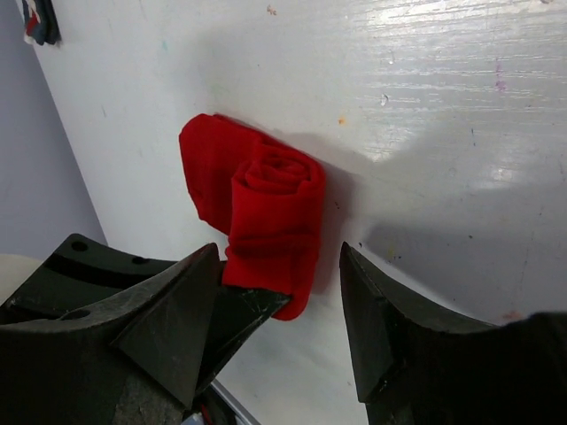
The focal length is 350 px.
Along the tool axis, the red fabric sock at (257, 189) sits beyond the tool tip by 0.7 in.
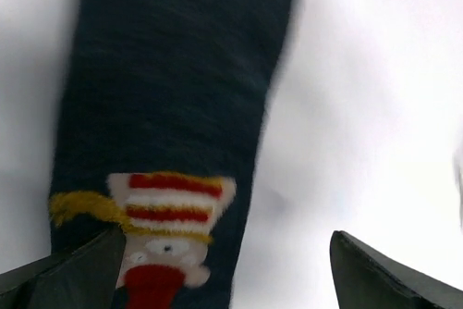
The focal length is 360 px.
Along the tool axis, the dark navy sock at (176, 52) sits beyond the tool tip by 1.7 in.
